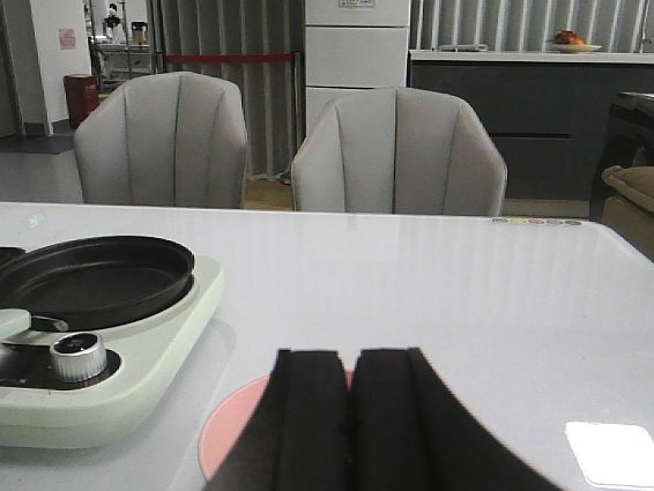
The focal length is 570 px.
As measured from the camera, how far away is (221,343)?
1.774ft

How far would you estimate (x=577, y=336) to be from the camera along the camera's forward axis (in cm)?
55.8

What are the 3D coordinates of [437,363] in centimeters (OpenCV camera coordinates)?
(9.9, 10.6, 51.2)

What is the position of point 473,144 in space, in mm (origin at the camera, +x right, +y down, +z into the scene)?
(331, -227, 1280)

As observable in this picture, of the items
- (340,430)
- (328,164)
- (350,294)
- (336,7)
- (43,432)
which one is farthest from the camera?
(336,7)

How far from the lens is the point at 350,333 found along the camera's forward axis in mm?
562

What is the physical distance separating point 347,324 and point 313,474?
502mm

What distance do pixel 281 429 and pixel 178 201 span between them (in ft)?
5.536

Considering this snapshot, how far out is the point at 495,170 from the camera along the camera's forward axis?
1227 millimetres

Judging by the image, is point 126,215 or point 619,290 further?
point 126,215

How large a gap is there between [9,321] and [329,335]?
10.91 inches

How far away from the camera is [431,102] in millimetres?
1360

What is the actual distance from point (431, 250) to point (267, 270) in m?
0.230

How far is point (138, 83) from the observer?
1.649 meters

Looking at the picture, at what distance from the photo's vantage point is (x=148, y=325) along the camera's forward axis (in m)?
0.450

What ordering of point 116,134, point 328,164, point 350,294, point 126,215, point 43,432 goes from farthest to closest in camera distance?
point 116,134 > point 328,164 > point 126,215 > point 350,294 > point 43,432

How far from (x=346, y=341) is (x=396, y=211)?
0.882m

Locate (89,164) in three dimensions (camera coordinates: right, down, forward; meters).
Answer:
(-0.654, -0.223, 1.589)

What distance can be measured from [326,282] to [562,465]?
341mm

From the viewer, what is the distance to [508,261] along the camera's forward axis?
29.05 inches

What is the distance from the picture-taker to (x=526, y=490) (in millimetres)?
72

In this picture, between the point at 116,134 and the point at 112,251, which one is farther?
the point at 116,134

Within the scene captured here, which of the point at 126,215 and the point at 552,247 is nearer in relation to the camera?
the point at 552,247
